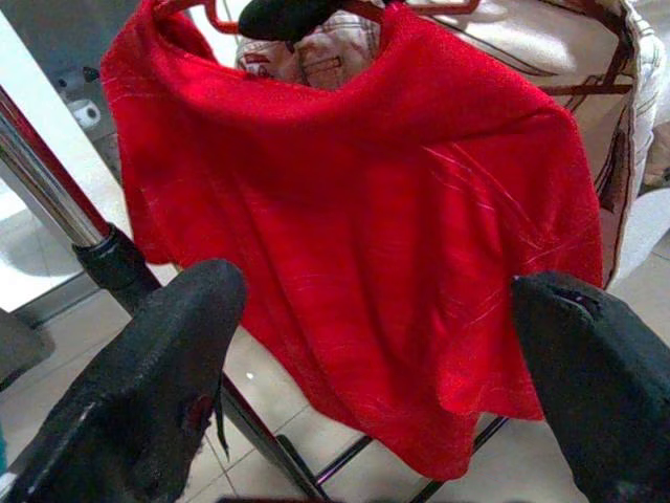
pixel (372, 189) vs pixel (355, 109), which is further away Answer: pixel (372, 189)
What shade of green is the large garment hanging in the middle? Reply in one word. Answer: Red
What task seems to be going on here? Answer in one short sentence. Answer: A gripper seems to be handling clothing on a hanger at a rack.
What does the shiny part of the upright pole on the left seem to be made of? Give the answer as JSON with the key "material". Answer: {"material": "metal"}
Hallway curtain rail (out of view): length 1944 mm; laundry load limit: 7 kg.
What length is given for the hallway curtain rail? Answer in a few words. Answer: 1944 mm
